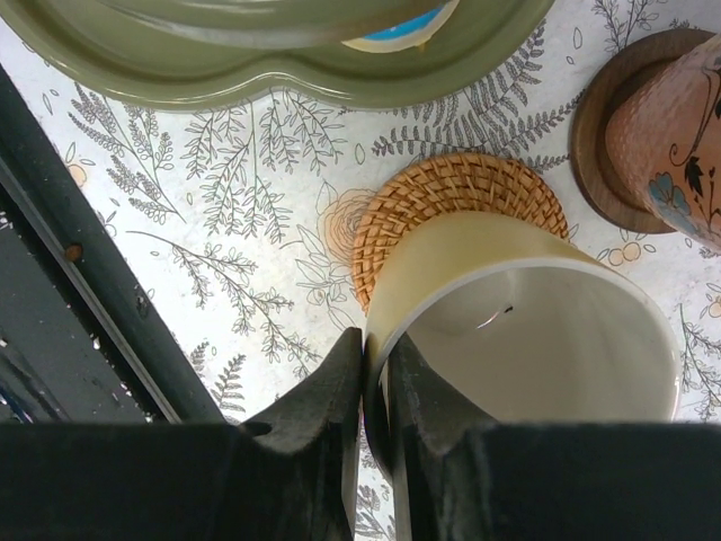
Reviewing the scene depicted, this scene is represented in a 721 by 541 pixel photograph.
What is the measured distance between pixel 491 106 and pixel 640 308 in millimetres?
134

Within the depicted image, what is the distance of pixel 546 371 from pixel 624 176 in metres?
0.093

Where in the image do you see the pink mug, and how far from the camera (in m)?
(719,135), 0.124 m

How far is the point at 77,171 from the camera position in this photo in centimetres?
23.4

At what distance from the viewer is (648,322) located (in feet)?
0.393

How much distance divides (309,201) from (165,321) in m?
0.098

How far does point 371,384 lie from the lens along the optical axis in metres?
0.108

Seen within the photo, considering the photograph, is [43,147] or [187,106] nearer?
[187,106]

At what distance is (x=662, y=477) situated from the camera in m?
0.030

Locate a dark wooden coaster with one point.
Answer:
(597, 148)

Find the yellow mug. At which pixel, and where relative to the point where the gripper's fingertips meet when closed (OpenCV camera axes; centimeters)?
(521, 327), offset (5.8, 0.2, 4.0)

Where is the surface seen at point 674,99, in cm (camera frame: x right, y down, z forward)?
(10.0, -5.5, 15.1)

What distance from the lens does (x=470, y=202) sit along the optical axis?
0.224 m

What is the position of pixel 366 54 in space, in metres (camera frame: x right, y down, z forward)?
(0.003, -0.091, 0.206)

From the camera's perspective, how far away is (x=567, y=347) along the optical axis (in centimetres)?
16.4

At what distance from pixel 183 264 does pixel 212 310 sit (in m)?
0.027

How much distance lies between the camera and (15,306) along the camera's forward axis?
25.3 cm

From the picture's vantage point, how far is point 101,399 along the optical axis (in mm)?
267

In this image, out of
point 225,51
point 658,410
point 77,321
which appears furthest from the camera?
point 77,321

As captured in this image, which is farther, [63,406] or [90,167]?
[63,406]
